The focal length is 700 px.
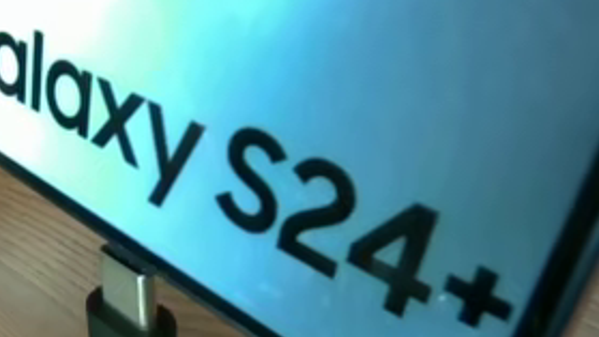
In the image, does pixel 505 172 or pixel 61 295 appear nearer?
pixel 505 172

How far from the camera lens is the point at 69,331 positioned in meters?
0.465

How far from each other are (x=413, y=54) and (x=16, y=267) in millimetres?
501

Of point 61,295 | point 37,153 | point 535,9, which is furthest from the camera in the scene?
point 61,295

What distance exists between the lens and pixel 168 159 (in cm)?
7.3

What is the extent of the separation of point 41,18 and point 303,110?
0.037m

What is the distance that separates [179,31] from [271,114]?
0.53 inches

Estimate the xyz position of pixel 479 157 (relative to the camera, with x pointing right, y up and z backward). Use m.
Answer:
(0.013, 0.001, -0.056)

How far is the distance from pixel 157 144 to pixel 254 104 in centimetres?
1.3

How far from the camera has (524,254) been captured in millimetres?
55

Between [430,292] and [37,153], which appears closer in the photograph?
[430,292]

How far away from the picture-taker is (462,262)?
0.058m

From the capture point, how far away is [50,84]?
0.082 metres

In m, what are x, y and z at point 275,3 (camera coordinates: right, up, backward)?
(-0.002, 0.015, -0.063)

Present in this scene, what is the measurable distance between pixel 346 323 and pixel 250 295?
0.011 metres

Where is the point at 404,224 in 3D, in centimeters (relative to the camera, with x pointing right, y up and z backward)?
(0.8, -0.5, -6.0)

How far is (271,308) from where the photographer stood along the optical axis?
2.72 inches

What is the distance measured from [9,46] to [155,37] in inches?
1.03

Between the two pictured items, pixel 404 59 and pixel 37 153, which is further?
pixel 37 153

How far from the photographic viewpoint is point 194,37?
6.9 cm

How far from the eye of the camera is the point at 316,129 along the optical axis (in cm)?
6.3

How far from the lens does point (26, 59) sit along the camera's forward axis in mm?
83

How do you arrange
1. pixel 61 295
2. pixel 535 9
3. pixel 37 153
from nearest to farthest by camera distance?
pixel 535 9, pixel 37 153, pixel 61 295
